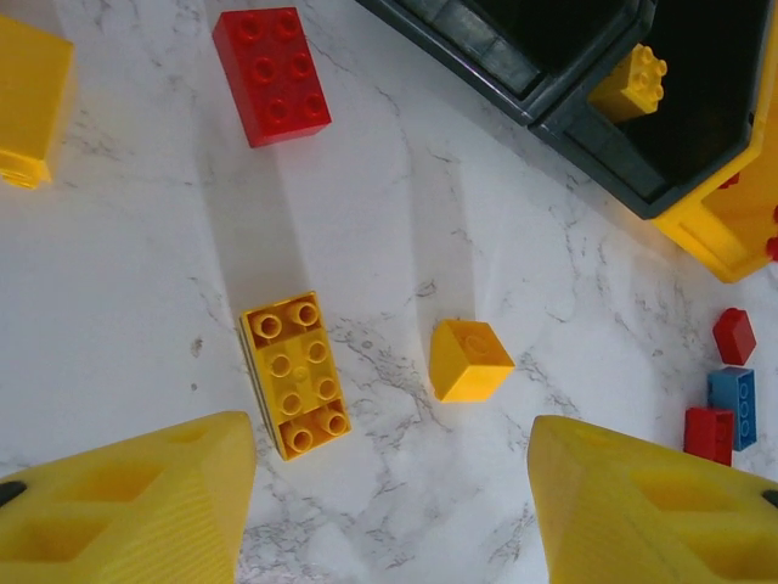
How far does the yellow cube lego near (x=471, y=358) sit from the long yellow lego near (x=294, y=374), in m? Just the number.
0.086
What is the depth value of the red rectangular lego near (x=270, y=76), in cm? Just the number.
18.5
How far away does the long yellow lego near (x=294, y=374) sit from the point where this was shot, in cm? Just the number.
19.3
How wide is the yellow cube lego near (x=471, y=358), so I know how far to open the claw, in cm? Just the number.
4.2
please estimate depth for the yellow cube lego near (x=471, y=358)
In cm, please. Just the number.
23.0
